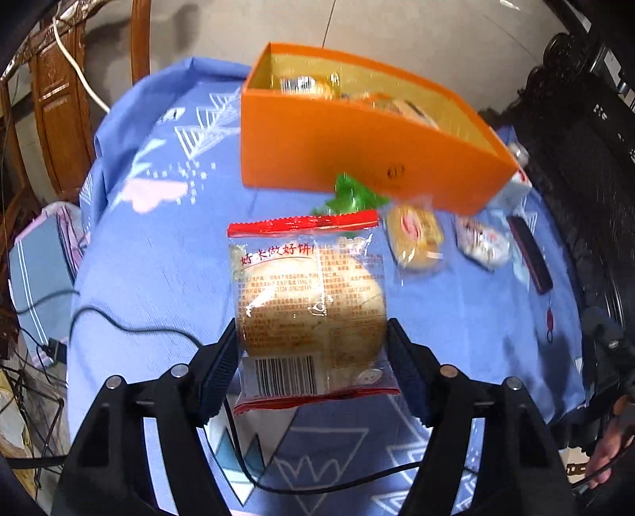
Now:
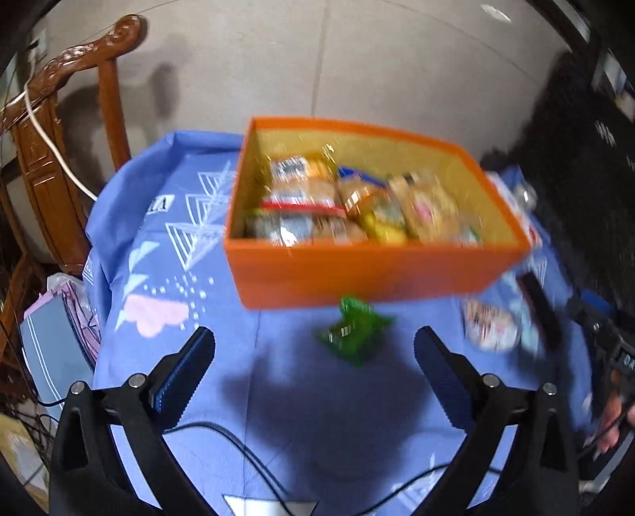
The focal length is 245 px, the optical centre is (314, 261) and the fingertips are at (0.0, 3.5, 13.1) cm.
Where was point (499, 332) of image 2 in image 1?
[491, 239]
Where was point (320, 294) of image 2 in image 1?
[318, 174]
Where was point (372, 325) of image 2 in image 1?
[367, 202]
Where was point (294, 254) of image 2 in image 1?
[302, 107]
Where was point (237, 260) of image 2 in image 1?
[251, 108]
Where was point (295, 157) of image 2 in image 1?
[304, 77]
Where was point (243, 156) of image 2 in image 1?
[255, 71]
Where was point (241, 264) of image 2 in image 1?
[254, 114]
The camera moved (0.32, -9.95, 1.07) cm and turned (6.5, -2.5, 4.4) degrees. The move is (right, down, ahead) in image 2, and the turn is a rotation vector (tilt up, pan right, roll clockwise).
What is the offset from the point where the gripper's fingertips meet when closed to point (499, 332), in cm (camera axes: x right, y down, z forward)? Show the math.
Match in image 1: (491, 239)
Lens distortion: too large to triangulate
Estimated depth ≈ 21.9 cm
Right of the camera ≈ 21.9 cm
Down from the camera ≈ 8.4 cm
From the fingertips = (right, down, depth) - fingertips = (21.9, 8.4, 21.9) - (0.0, 3.5, 13.1) = (21.9, 4.9, 8.8) cm
Between the fingers? no
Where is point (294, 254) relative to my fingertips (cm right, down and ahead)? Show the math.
Match in image 1: (302, 107)
Lens distortion: too large to triangulate
Estimated depth ≈ 17.2 cm
Right of the camera = (x - centre x) × depth / focal length = (294 - 314) × 17.2 / 245 = -1.4 cm
Down from the camera = (y - centre y) × depth / focal length = (254 - 261) × 17.2 / 245 = -0.5 cm
From the fingertips = (right, down, depth) - fingertips = (-1.4, -0.5, 17.2) - (0.0, 3.5, 13.1) = (-1.4, -4.0, 4.1) cm
Between the fingers? no
